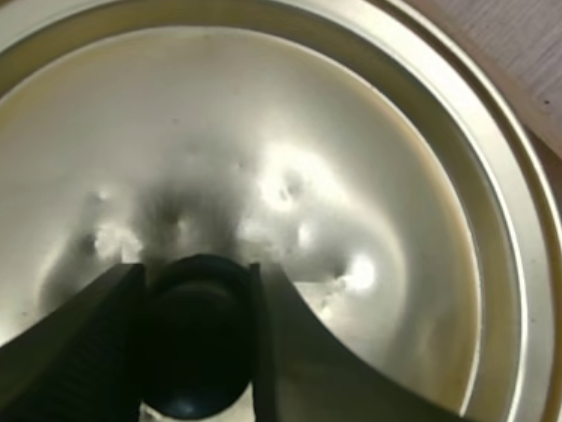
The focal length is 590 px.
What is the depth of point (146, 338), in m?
0.117
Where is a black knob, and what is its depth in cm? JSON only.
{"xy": [196, 371], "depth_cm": 11.6}
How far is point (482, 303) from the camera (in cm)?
14.4
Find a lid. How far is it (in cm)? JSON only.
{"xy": [220, 130], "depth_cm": 14.3}
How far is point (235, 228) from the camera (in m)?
0.143
